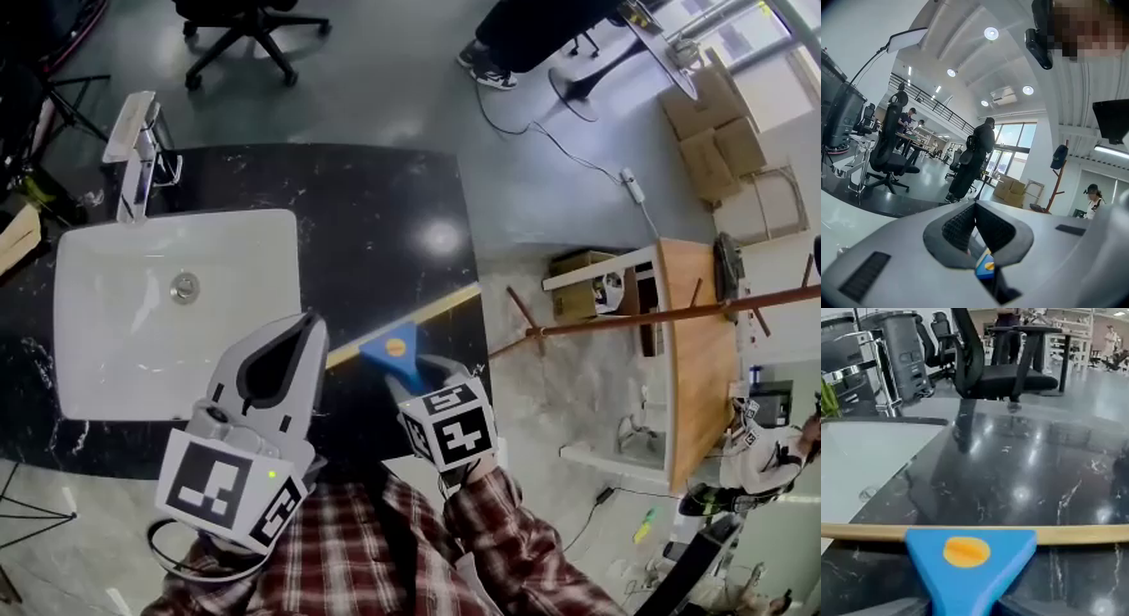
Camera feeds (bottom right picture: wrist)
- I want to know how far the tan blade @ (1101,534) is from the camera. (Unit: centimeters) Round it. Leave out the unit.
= 12
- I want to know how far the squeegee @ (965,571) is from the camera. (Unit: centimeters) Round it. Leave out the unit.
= 9
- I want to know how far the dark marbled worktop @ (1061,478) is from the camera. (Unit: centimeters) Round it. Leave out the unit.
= 18
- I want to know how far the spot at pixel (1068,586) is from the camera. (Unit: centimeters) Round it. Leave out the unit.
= 10
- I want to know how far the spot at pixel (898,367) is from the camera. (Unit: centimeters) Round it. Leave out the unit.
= 174
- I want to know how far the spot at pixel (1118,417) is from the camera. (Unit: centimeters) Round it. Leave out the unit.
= 186
